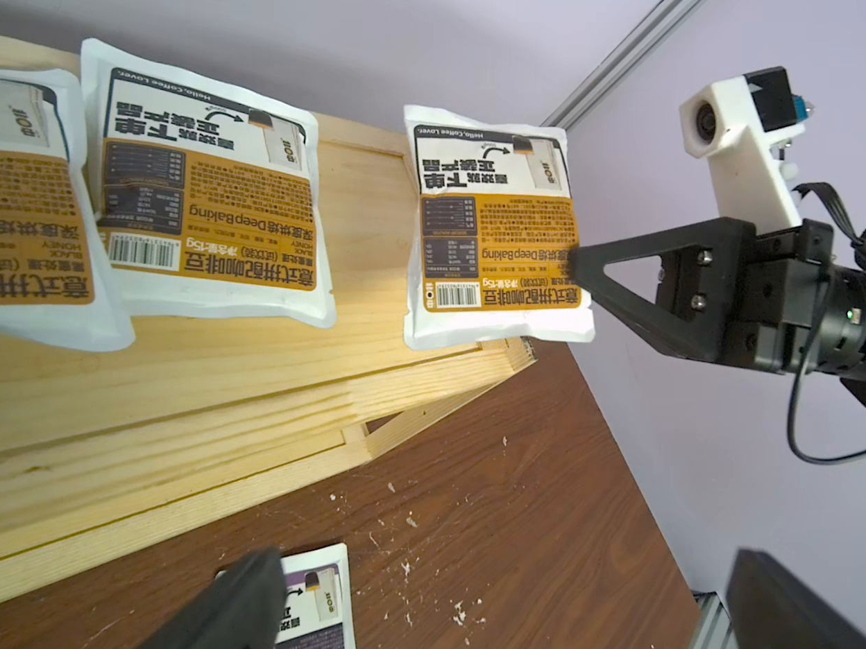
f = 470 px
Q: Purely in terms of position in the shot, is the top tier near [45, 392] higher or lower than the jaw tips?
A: Higher.
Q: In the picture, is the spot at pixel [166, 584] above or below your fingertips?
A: Below.
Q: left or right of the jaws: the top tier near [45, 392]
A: Left.
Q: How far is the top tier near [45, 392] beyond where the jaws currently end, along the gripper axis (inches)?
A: Roughly 2.3 in.
